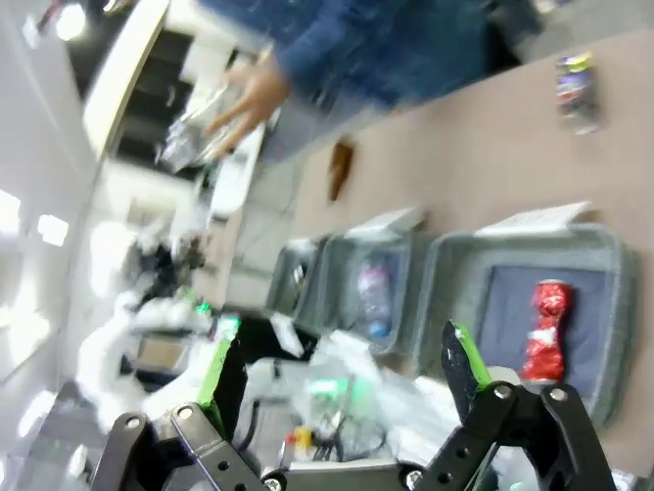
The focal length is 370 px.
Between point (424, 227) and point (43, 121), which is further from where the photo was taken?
point (43, 121)

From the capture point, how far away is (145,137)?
5666mm

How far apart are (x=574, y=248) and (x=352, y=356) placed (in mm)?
463

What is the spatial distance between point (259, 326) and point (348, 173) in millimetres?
1303

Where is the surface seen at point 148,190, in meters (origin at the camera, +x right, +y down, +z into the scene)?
(-2.988, -1.046, 5.686)

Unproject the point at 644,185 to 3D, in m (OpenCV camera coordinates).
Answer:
(0.400, -0.085, 0.341)

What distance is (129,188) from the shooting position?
5.53m

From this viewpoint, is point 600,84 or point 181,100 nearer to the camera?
point 600,84

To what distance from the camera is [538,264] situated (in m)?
0.46

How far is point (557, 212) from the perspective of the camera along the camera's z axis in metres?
0.41

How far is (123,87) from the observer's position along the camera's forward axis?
503.2 cm

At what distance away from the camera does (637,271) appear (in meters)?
0.34

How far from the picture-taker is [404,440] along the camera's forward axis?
797 mm

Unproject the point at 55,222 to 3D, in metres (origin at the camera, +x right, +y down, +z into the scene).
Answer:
(-3.238, -0.368, 3.600)

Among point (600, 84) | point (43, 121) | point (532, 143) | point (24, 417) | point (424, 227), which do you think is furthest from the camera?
point (24, 417)

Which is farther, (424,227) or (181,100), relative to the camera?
(181,100)

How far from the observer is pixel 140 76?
543.2cm

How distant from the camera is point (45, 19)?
5.649 feet

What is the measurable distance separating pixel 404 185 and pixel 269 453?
2.03 m

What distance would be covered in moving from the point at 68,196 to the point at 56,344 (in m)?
2.22

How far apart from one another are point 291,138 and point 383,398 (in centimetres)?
402.3

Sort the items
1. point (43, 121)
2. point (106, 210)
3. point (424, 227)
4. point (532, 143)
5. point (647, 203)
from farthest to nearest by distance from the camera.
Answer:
point (106, 210)
point (43, 121)
point (424, 227)
point (532, 143)
point (647, 203)

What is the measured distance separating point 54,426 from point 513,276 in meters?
4.93
